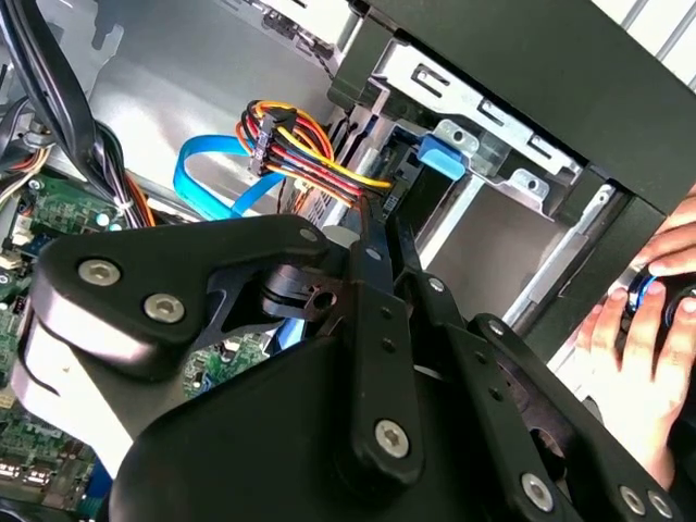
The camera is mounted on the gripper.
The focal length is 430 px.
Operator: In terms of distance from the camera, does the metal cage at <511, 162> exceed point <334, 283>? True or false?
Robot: true
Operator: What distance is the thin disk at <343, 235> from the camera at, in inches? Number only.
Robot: 5.7
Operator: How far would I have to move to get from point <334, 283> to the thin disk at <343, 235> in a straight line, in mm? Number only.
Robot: 30
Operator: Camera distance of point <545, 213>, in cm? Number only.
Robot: 16.4
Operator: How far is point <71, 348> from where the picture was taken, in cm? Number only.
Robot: 6.8
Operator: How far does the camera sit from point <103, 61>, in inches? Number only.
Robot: 8.2
